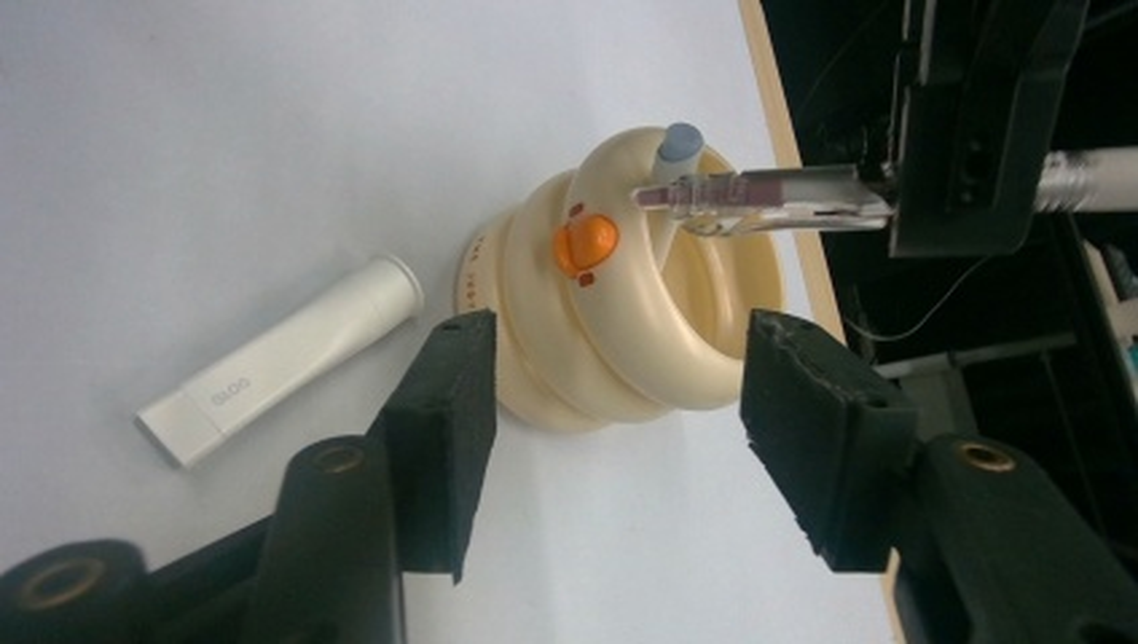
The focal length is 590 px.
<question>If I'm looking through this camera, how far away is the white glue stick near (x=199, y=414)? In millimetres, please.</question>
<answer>155 mm</answer>
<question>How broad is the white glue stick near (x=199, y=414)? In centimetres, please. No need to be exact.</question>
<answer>2 cm</answer>
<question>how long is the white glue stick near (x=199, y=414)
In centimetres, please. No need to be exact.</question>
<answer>9 cm</answer>
